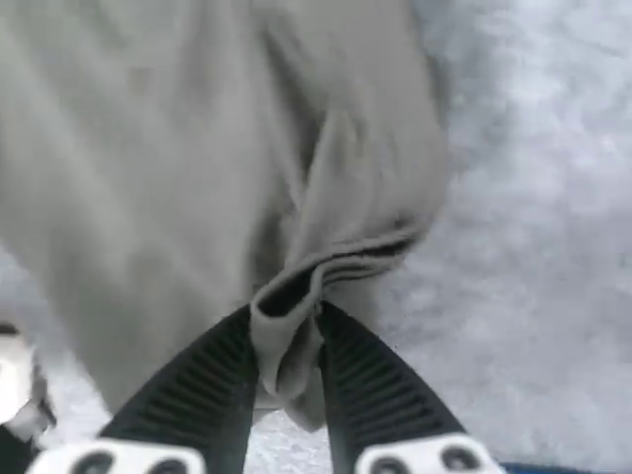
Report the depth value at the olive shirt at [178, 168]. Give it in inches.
6 inches.
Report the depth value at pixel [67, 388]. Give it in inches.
9 inches.
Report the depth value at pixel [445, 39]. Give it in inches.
5 inches.
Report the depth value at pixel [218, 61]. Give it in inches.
5 inches.
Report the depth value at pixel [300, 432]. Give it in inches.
9 inches.
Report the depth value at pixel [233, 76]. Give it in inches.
5 inches.
